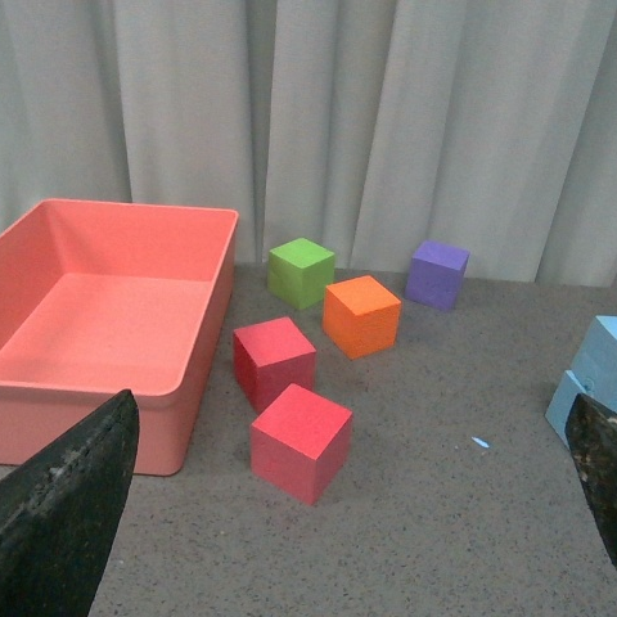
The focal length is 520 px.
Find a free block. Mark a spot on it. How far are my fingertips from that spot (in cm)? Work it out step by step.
Where the fingertips would meet: at (346, 424), depth ≈ 10.2 cm
Free block: at (300, 436), depth ≈ 38.9 cm
Ahead = object depth - fingertip depth = 38.9 - 10.2 = 28.7 cm
Right of the fingertips ≈ -1.0 cm
Down from the fingertips ≈ 7.0 cm
Total distance = √(ahead² + right² + down²) = √(28.7² + (-1.0)² + 7.0²) = 29.6 cm
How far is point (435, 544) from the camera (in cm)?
38.7
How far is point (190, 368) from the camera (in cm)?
40.2
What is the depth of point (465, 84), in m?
0.600
